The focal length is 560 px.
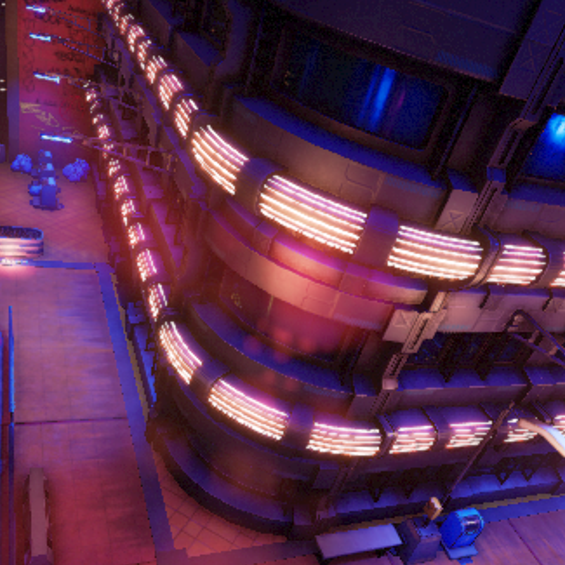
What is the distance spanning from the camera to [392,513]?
15903 mm

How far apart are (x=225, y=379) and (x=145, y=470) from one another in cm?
500

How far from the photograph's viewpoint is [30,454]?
47.8ft

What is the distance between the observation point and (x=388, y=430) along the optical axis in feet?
39.2

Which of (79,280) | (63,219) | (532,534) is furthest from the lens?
(63,219)

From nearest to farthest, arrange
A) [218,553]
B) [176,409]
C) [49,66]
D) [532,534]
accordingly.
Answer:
[218,553], [176,409], [532,534], [49,66]

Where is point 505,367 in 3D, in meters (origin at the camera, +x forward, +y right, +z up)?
(14.48, 5.83, -2.31)

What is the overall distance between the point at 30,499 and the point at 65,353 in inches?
265

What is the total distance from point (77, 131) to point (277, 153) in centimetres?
2329

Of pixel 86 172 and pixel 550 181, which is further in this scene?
pixel 86 172

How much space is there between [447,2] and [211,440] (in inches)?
402

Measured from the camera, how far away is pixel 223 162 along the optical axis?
34.5ft

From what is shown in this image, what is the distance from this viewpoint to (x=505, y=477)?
57.4 feet

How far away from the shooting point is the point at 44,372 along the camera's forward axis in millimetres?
17425

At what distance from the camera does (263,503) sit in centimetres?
1431

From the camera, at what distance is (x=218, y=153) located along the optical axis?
10.6 metres

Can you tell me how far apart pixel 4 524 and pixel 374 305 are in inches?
402

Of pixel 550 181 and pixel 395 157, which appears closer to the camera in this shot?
pixel 395 157

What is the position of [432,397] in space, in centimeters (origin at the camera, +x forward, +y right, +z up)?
(1319, 360, -282)

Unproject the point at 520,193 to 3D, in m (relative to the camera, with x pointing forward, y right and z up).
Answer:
(10.77, 4.41, 1.55)

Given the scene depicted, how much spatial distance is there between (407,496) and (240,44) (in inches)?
497

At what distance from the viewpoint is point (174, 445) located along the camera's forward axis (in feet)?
50.2

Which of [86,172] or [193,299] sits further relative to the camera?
[86,172]
